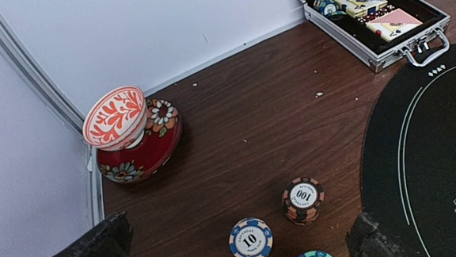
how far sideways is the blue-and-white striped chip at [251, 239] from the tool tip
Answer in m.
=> right 0.01m
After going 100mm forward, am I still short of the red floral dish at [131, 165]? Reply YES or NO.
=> YES
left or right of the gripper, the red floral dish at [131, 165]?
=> left
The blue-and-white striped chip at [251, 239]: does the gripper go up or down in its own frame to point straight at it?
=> down
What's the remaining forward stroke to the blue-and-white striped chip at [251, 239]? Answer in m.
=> 0.08m
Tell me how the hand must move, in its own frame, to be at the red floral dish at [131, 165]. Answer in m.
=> left 0.16m; down 0.16m; forward 0.23m
